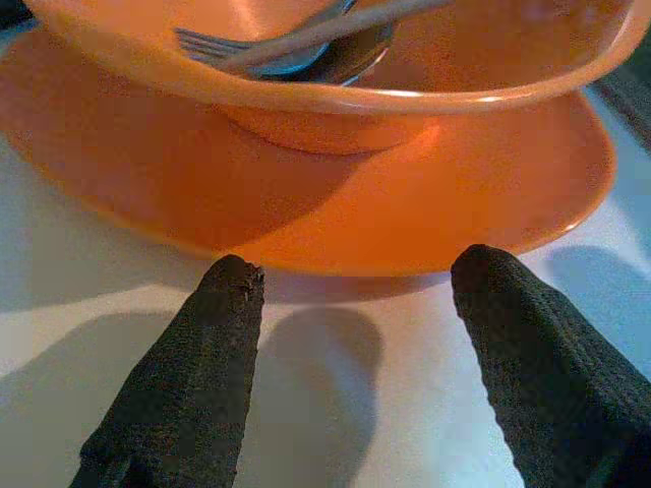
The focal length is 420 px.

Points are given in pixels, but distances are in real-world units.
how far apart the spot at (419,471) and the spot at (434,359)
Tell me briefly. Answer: Straight line: 30 millimetres.
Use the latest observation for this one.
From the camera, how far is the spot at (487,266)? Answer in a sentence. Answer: Its depth is about 90 millimetres.
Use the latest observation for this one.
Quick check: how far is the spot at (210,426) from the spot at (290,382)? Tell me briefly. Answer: Roughly 51 millimetres in a straight line.
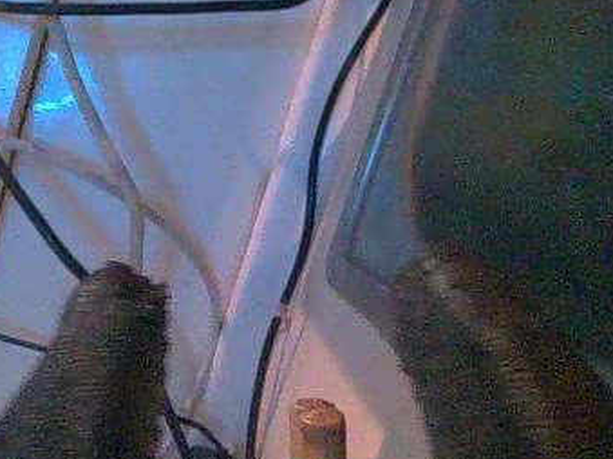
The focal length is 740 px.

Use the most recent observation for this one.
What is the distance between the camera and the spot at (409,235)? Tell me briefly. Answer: Maybe 348 millimetres.
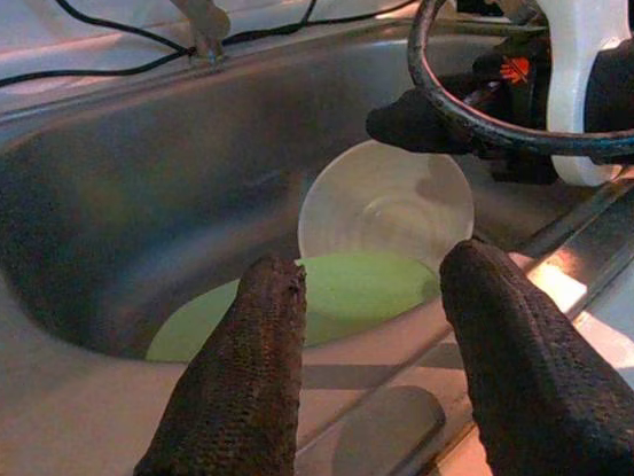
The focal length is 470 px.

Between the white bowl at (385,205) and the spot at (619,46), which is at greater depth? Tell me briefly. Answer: Probably the white bowl at (385,205).
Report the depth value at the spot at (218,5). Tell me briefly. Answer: Estimated at 514 millimetres.
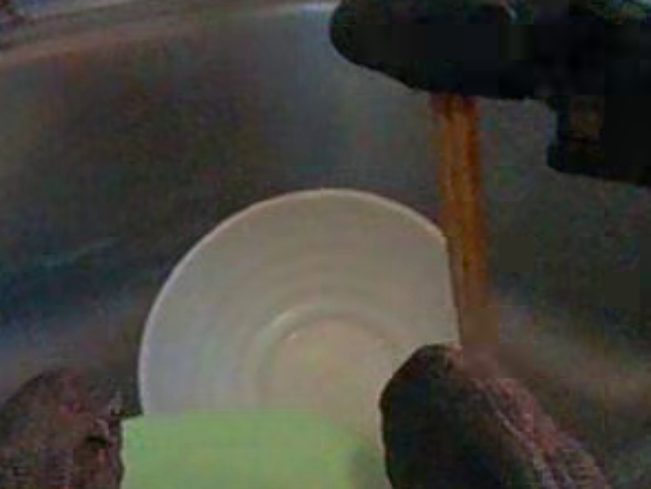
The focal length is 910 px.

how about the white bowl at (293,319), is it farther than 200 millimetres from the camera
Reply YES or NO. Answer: YES
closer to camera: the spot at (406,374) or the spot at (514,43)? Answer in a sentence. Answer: It's the spot at (406,374).
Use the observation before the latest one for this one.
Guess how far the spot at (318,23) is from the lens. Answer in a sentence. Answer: It's roughly 576 millimetres from the lens.
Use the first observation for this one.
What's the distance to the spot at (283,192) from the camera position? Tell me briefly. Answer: Around 151 millimetres.
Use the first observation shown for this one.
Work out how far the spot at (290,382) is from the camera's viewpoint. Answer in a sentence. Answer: That's 115 millimetres.
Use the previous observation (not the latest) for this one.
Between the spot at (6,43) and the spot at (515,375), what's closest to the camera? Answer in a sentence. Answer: The spot at (515,375) is closer to the camera.
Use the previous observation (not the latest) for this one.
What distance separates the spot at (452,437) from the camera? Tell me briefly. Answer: 104 millimetres, roughly.
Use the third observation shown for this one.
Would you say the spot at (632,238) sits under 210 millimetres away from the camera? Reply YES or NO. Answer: YES
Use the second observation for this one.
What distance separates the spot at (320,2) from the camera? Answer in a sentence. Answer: I'd say 461 millimetres.
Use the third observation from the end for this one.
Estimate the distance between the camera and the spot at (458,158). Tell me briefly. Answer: About 378 millimetres from the camera.
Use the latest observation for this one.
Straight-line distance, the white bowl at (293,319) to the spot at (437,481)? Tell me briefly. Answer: Just about 367 millimetres.
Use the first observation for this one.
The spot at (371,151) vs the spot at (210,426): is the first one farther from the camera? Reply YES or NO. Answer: YES
